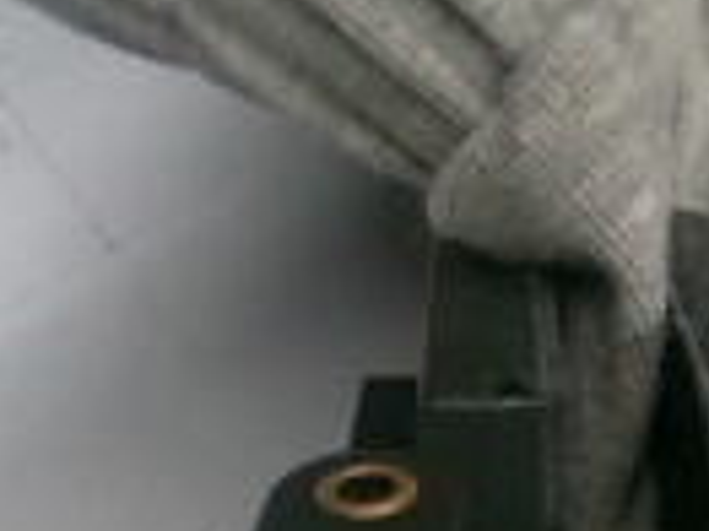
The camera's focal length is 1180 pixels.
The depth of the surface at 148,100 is 162 mm.
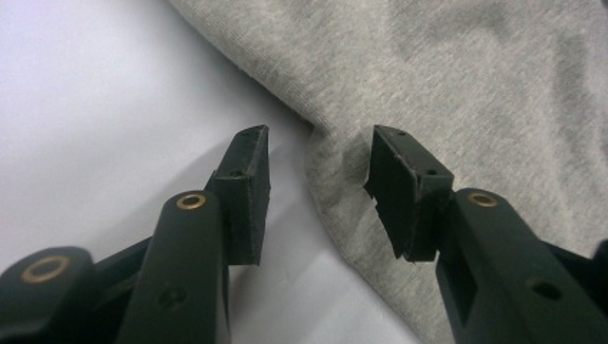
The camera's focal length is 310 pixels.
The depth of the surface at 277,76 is 97 mm.
